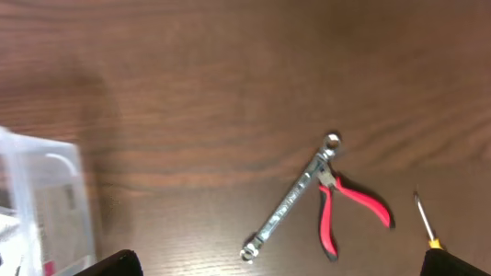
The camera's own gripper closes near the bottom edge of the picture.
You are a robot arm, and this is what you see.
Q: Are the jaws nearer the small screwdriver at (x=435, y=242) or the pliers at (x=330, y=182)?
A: pliers
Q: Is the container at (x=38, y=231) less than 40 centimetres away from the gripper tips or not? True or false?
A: True
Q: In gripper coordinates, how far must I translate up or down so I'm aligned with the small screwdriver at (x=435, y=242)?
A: Down 13.7 centimetres
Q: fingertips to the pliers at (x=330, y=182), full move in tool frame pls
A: Right 5.6 centimetres, then down 7.6 centimetres, then forward 20.4 centimetres
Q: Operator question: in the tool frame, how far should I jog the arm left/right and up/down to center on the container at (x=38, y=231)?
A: Left 19.7 centimetres, then down 8.0 centimetres
